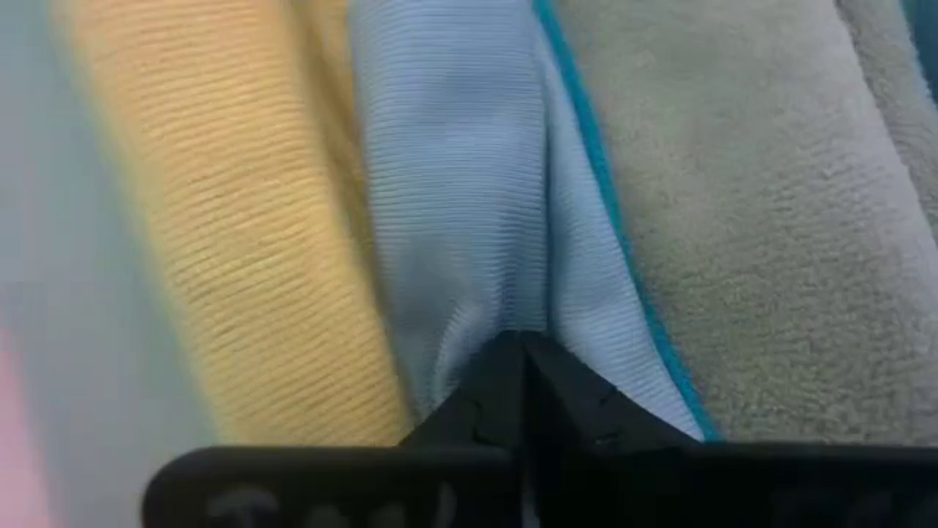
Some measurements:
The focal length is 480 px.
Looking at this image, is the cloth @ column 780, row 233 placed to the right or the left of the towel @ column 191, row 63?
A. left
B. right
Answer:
B. right
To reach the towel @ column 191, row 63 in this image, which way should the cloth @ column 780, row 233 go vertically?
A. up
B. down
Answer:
A. up
